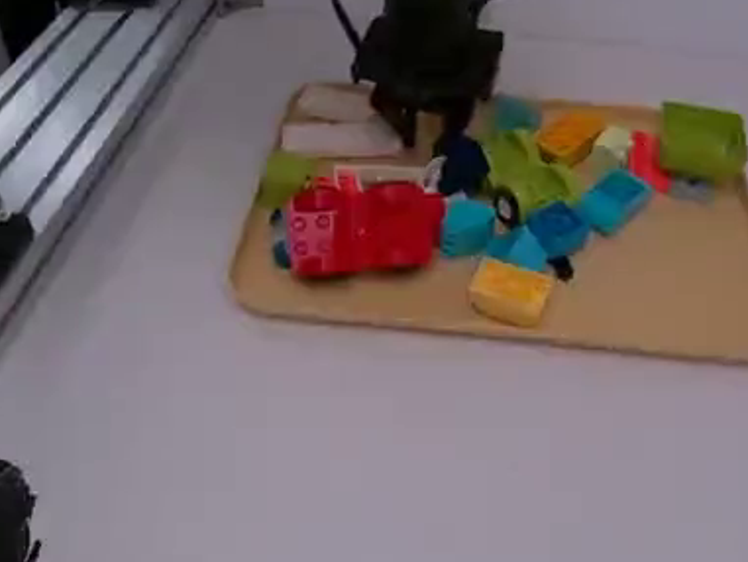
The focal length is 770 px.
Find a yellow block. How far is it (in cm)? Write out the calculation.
Position in the image: (513, 295)
Edge pixels: (471, 282), (544, 304)
Span in the image = √((544 - 471)² + (304 - 282)²) = 76 px
Physical span ≈ 4.9 cm
Distance = focal length × physical span / span in the image = 770 × 4.9 / 76 = 49.6 cm
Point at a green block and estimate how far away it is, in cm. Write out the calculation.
Position in the image: (699, 140)
Edge pixels: (660, 135), (747, 151)
Span in the image = √((747 - 660)² + (151 - 135)²) = 88 px
Physical span ≈ 6.5 cm
Distance = focal length × physical span / span in the image = 770 × 6.5 / 88 = 56.9 cm
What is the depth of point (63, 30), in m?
0.696
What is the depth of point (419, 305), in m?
0.517
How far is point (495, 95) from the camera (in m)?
0.678
